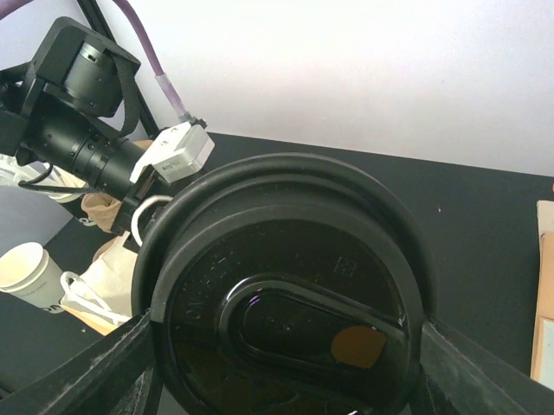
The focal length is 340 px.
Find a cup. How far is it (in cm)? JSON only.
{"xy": [29, 274], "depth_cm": 55.8}
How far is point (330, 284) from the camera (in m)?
0.087
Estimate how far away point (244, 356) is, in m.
0.089
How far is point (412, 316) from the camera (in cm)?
8.4
